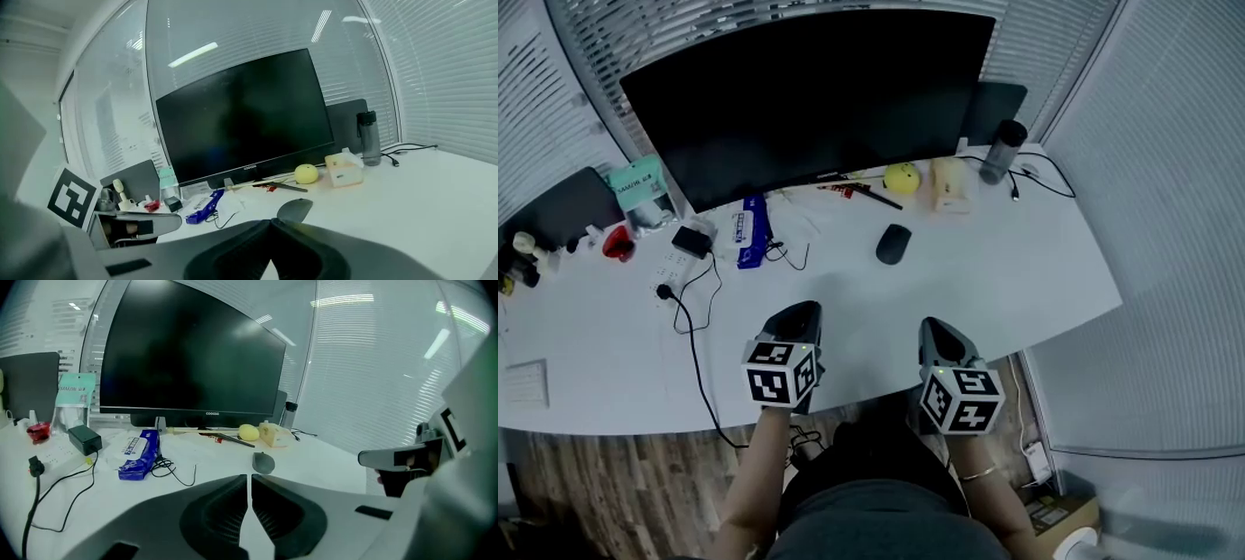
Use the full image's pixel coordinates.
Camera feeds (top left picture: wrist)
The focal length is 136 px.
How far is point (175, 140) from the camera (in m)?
0.452
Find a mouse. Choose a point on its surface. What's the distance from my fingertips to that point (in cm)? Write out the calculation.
Where the fingertips would meet: pixel (260, 216), depth ~ 10.7 cm
Mouse: pixel (294, 208), depth ~ 34.4 cm
Forward = object depth - fingertip depth = 34.4 - 10.7 = 23.7 cm
Right of the fingertips ~ 7.4 cm
Down from the fingertips ~ 9.8 cm
Total distance = sqrt(forward**2 + right**2 + down**2) = sqrt(23.7**2 + 7.4**2 + 9.8**2) = 26.7 cm
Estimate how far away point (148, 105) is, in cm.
57.8
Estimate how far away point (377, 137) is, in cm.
41.3
